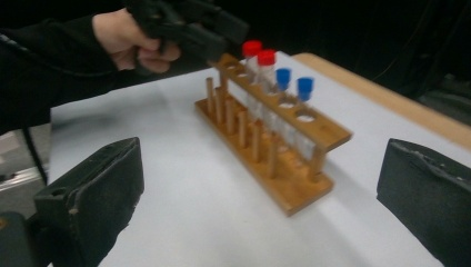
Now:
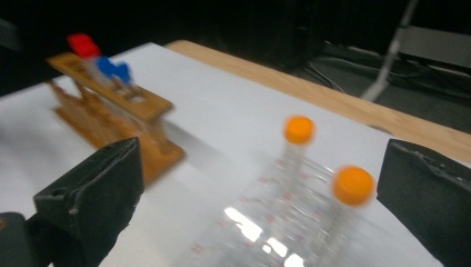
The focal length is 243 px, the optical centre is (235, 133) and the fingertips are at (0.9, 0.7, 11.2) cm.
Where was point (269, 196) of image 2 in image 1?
out of view
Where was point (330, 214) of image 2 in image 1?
out of view
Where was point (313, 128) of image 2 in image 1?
out of view
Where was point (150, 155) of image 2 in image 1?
[296, 178]
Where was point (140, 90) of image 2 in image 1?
[313, 109]
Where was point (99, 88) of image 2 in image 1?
[262, 97]
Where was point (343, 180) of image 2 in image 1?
out of view
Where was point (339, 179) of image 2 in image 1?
out of view
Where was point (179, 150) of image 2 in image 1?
[328, 182]
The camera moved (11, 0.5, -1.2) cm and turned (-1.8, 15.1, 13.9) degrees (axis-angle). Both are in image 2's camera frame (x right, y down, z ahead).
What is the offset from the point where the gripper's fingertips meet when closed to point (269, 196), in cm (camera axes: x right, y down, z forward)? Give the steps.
In image 1: out of view, so can't triangulate
Depth ~ 26.7 cm
Right of the camera = (x - centre x) * depth / focal length = (269 - 235) * 26.7 / 243 = 3.7 cm
Down from the camera = (y - centre y) * depth / focal length = (196 - 133) * 26.7 / 243 = 6.9 cm
From the fingertips = (right, down, depth) - fingertips = (3.7, 6.9, 26.7) - (0.9, 0.7, 11.2) = (2.8, 6.2, 15.5) cm
Would closing now pinch that exact spot? no
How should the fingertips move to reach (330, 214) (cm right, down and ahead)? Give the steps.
In image 1: out of view, so can't triangulate
Depth ~ 15.3 cm
Right of the camera ~ 6.1 cm
Down from the camera ~ 5.2 cm
From the fingertips = (right, down, depth) - fingertips = (6.1, 5.2, 15.3) - (0.9, 0.7, 11.2) = (5.2, 4.5, 4.1) cm
Would closing now pinch that exact spot? no
